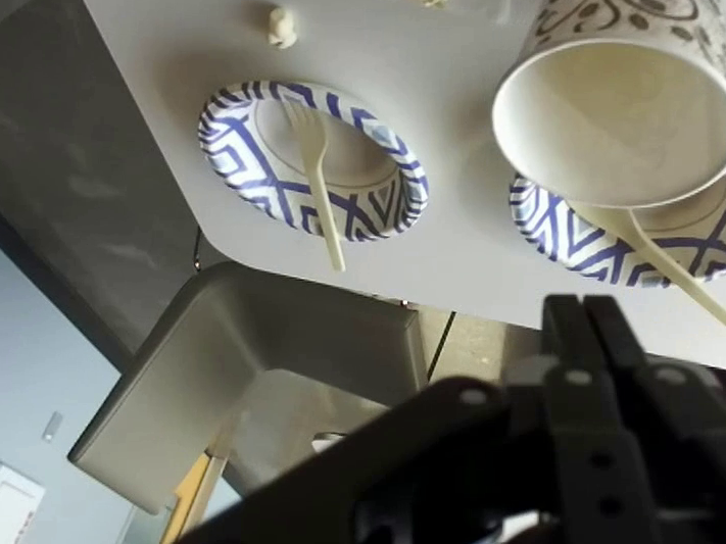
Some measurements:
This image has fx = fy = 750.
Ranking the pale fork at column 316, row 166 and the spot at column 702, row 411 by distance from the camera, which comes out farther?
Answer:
The pale fork at column 316, row 166 is further away.
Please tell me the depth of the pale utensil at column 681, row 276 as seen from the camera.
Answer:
It's 452 mm away.
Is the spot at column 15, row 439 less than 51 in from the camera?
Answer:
No.
